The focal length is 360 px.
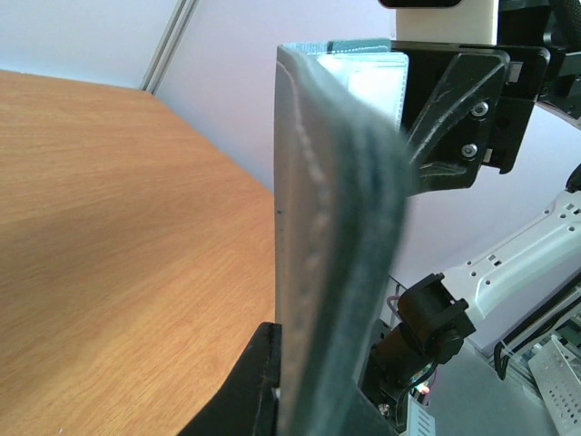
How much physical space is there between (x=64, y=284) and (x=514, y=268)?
0.483 metres

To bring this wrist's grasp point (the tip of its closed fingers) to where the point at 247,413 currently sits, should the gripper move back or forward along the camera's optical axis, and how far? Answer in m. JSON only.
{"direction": "back", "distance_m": 0.040}

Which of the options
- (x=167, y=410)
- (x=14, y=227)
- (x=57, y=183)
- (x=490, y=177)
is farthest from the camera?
(x=490, y=177)

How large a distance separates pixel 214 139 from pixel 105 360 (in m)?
0.641

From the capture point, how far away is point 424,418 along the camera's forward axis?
47.1cm

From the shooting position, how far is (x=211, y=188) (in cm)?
65.1

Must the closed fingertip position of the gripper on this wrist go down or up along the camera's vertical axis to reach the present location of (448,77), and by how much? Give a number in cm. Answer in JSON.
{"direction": "up", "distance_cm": 9.3}

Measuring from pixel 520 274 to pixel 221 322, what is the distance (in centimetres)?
35.3

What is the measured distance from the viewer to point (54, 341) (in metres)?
0.286

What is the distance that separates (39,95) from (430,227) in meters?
0.752

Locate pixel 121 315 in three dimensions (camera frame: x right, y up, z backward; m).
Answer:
(-0.160, -0.096, -0.339)

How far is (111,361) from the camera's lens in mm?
300

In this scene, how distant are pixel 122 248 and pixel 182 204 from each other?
0.518 feet

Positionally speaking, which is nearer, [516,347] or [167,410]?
[167,410]

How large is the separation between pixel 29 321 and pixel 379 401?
0.388 m

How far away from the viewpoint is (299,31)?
746mm

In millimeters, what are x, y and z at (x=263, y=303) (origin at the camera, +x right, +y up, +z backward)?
(-32, -119, -478)

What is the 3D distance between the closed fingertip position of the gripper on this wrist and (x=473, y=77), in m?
0.132

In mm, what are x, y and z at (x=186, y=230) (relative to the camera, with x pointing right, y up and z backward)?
(-144, -21, -508)

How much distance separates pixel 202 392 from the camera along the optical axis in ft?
1.071

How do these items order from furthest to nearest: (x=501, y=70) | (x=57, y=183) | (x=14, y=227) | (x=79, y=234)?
1. (x=57, y=183)
2. (x=79, y=234)
3. (x=14, y=227)
4. (x=501, y=70)

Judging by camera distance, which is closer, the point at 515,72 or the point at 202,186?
the point at 515,72

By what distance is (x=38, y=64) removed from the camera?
63.0 cm

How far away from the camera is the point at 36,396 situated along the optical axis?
0.822 ft

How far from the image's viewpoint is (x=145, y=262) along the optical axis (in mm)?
413

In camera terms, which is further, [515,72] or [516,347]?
[516,347]

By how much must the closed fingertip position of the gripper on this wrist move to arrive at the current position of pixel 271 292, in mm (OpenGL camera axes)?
(-23, -76, -414)
